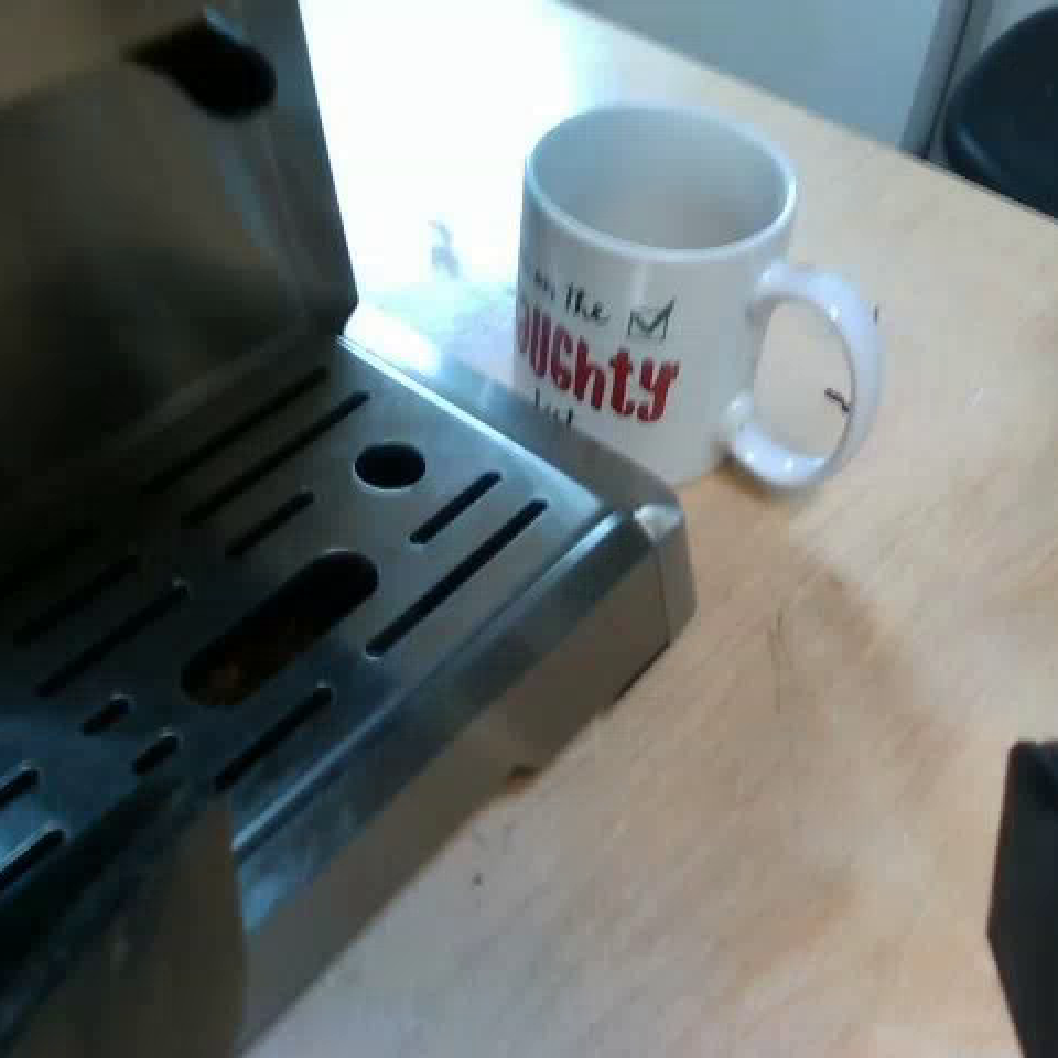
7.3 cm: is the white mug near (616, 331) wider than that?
yes
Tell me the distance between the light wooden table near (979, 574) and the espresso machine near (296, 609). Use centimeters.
21.9 cm
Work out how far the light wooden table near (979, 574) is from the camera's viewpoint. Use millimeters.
423 mm
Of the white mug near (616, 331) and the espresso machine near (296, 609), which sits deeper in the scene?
the white mug
